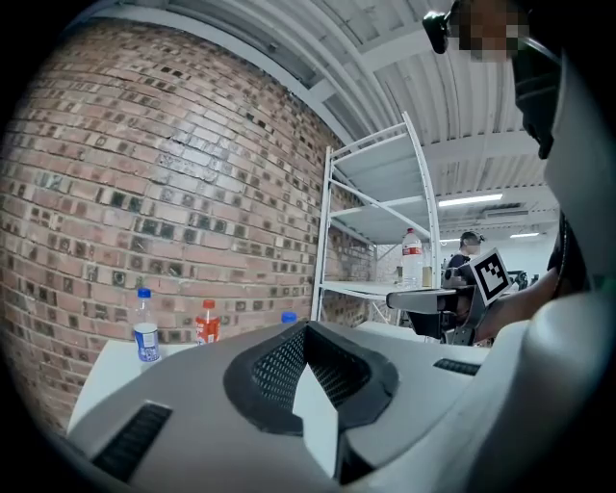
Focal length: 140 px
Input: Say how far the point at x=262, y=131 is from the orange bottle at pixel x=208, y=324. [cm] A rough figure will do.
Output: 89 cm
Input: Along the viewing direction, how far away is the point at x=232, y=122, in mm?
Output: 535 mm
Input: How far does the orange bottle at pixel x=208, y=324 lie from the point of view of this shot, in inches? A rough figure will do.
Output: 12 in
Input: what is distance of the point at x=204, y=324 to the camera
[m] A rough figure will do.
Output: 0.30 m
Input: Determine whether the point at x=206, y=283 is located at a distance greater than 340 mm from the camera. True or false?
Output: True
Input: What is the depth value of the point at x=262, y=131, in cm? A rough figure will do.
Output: 66 cm
